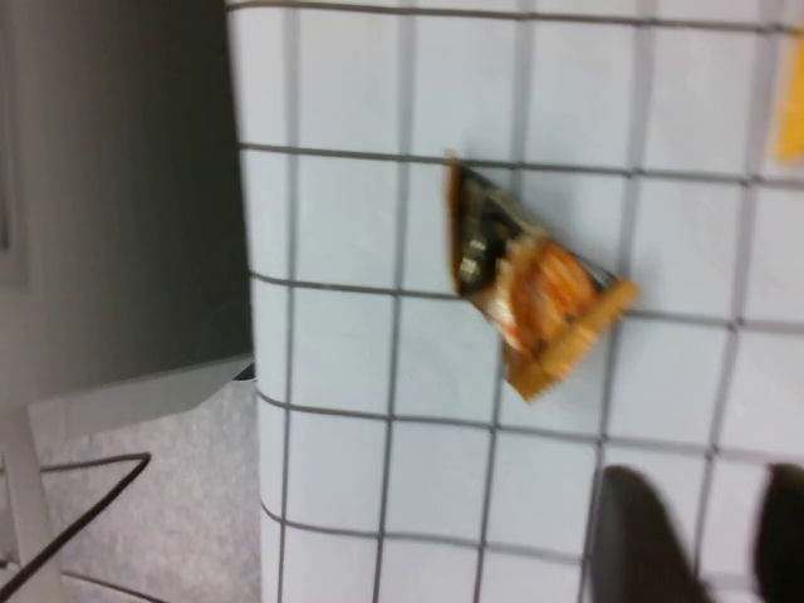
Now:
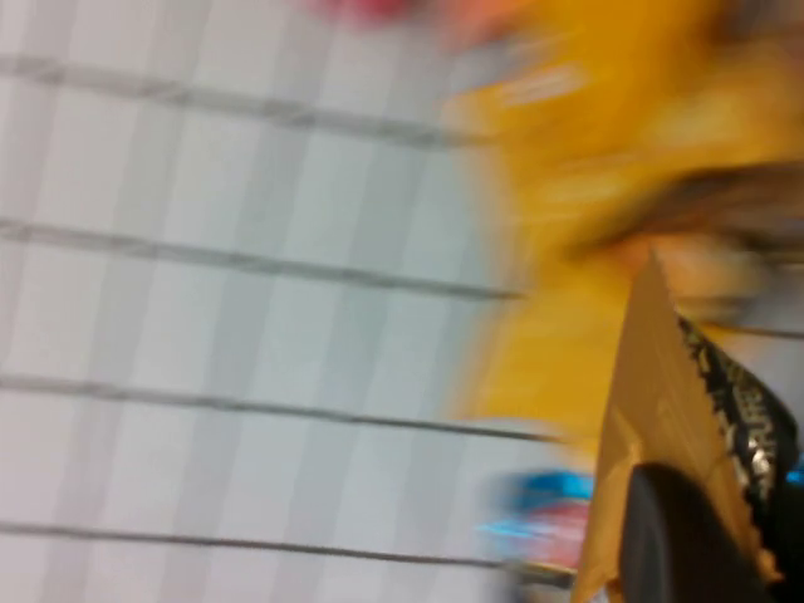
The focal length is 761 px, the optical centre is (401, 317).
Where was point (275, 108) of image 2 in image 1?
out of view
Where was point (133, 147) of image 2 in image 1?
out of view
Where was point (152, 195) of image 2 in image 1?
out of view
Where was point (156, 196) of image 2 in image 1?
out of view
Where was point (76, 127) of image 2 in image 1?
out of view
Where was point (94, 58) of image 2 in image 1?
out of view
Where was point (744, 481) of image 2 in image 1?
on the gripper
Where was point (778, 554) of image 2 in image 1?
on the gripper
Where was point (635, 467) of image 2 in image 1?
on the gripper
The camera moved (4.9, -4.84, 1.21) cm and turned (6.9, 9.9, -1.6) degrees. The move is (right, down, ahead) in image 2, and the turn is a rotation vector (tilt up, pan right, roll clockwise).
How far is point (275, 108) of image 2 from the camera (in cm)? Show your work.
Match in image 1: out of view, so can't triangulate
Depth ≈ 26.5 cm
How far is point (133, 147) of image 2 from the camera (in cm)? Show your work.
Match in image 1: out of view, so can't triangulate
Depth ≈ 26.5 cm
